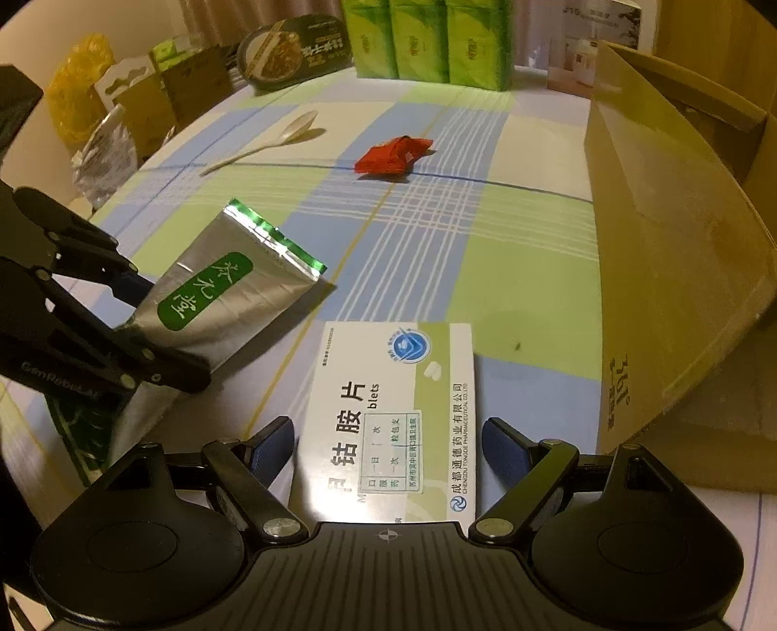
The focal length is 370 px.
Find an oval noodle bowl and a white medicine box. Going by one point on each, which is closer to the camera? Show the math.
Oval noodle bowl: at (296, 49), depth ≈ 45.8 cm
White medicine box: at (393, 417), depth ≈ 12.7 cm
Depths: 12.7 < 45.8
Answer: white medicine box
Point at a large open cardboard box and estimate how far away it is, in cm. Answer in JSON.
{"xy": [680, 253], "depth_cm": 9.0}
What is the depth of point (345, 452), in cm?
12.1
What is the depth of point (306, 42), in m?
0.458
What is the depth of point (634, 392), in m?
0.116
